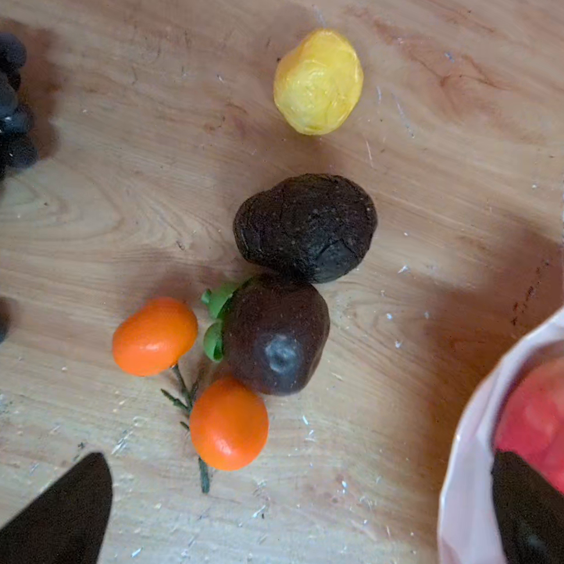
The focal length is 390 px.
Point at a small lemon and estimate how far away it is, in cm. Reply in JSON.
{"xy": [319, 81], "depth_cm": 22.4}
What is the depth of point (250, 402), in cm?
20.6
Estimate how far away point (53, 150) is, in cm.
23.6
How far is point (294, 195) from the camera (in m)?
0.205
